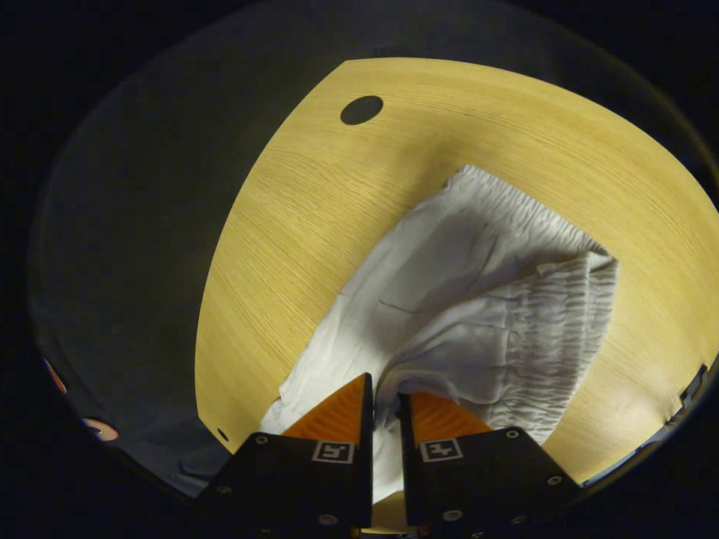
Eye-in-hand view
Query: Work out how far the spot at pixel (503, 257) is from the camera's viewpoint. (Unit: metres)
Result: 0.148 metres.
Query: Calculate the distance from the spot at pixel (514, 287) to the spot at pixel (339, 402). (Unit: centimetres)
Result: My estimate is 13.5 centimetres.
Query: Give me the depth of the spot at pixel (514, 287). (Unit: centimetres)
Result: Its depth is about 13.7 centimetres.
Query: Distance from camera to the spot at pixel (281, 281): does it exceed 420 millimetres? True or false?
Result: false
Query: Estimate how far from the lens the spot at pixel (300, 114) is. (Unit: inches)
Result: I'd say 11.4 inches.
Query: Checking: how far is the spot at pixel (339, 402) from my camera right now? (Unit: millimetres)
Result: The spot at pixel (339, 402) sits about 104 millimetres away.
